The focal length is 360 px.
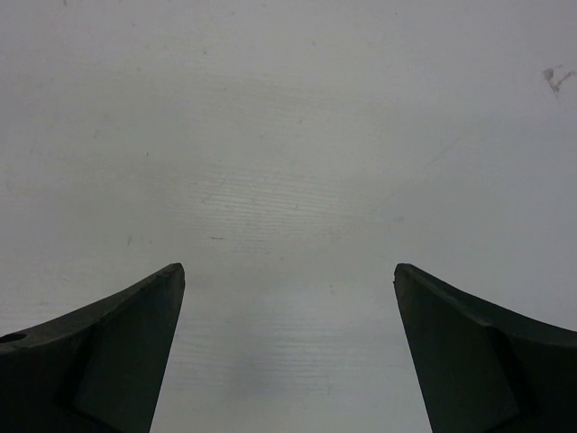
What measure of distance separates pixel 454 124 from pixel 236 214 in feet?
0.651

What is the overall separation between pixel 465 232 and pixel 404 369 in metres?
0.122

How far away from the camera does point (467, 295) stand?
0.345 feet

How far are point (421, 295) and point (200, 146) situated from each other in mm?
203

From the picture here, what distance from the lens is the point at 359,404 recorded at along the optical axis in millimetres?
269

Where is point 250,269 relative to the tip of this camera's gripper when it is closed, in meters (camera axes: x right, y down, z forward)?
(-0.033, 0.017, 0.116)

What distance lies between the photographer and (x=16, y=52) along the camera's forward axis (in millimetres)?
253

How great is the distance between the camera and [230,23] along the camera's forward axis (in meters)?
0.278

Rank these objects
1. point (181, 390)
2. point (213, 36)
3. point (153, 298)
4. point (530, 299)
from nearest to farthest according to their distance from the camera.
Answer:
point (153, 298), point (181, 390), point (213, 36), point (530, 299)

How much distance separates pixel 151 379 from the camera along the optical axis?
114mm

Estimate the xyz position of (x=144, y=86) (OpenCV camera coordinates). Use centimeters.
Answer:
(-11.3, -10.2, 26.4)

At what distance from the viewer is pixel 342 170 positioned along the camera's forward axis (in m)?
0.282

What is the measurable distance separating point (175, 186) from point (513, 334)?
9.31 inches

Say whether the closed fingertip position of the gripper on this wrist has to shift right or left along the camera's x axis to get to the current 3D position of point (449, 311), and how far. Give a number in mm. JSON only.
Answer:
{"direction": "right", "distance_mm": 45}

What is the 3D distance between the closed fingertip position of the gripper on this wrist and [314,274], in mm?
125

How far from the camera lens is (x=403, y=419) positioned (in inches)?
10.74

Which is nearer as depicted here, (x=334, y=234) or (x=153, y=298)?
(x=153, y=298)

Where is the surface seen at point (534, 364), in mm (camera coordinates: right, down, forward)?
(44, 26, 65)

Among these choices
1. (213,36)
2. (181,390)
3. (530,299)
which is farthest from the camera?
(530,299)

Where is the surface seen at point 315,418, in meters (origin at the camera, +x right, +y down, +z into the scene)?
(0.014, 0.146, 0.263)

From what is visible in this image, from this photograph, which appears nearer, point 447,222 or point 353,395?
point 353,395

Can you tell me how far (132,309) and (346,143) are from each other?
221mm

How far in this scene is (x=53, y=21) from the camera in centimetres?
25.8

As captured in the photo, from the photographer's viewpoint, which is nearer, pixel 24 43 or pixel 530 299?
pixel 24 43

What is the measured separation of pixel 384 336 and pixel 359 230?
0.278ft

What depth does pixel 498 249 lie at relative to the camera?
296 millimetres

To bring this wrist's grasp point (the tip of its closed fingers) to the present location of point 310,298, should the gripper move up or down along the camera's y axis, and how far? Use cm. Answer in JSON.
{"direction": "down", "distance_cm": 4.0}
